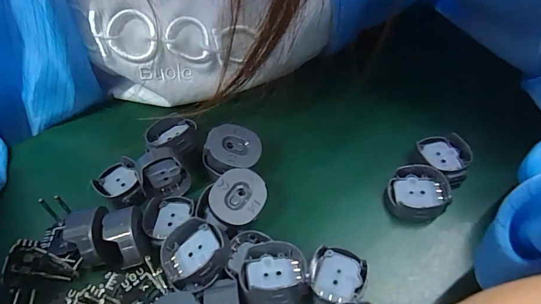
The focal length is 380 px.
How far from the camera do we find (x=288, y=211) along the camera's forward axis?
0.196 metres

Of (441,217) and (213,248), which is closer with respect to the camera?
(213,248)

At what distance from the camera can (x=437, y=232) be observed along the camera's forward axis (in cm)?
18.4

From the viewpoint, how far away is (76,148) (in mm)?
248

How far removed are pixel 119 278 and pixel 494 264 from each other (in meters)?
0.155

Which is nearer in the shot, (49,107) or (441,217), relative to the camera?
(441,217)

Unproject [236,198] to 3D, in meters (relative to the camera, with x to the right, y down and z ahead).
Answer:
(-0.016, 0.022, 0.179)

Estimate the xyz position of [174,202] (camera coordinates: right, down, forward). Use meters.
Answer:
(-0.050, 0.026, 0.197)

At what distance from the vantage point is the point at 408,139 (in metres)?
0.218

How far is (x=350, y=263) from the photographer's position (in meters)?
0.170

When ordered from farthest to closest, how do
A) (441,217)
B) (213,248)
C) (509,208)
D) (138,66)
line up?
(138,66) → (441,217) → (213,248) → (509,208)

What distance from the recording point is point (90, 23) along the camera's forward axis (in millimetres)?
201

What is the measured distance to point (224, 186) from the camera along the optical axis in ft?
0.587

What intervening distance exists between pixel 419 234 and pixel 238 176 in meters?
0.092

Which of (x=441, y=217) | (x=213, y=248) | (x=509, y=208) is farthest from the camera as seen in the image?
(x=441, y=217)

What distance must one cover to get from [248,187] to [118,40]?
11.2 cm

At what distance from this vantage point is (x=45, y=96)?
0.228 meters

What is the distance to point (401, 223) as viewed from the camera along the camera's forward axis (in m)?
0.190

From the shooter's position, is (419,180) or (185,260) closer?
(185,260)

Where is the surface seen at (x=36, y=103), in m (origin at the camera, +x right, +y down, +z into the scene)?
(-0.144, -0.030, 0.232)

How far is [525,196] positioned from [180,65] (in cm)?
18.2

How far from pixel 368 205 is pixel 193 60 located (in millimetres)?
128

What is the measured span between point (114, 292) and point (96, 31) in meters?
0.136
